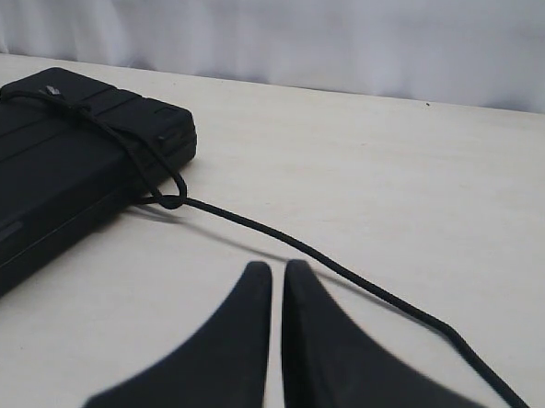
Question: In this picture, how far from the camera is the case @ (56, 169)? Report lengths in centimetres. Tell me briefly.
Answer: The range from the camera to the case @ (56, 169) is 37.4 cm.

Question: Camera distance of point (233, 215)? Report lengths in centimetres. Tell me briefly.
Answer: The distance between the lens and point (233, 215) is 42.3 cm.

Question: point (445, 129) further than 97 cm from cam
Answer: No

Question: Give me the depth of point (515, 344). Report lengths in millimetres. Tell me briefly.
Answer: The depth of point (515, 344) is 343 mm.

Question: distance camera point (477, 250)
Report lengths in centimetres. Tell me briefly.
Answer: The camera sees point (477, 250) at a depth of 42.7 cm.

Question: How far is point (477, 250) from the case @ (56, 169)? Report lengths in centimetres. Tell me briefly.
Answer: Measured in 3D, the distance from point (477, 250) to the case @ (56, 169) is 37.8 cm.

